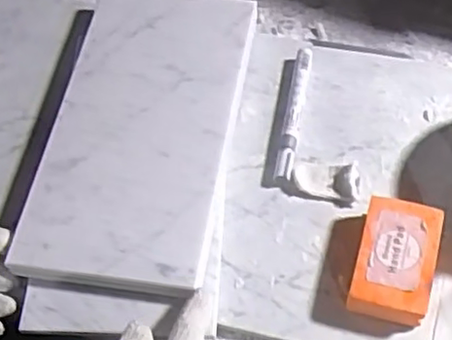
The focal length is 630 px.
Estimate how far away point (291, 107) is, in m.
0.56
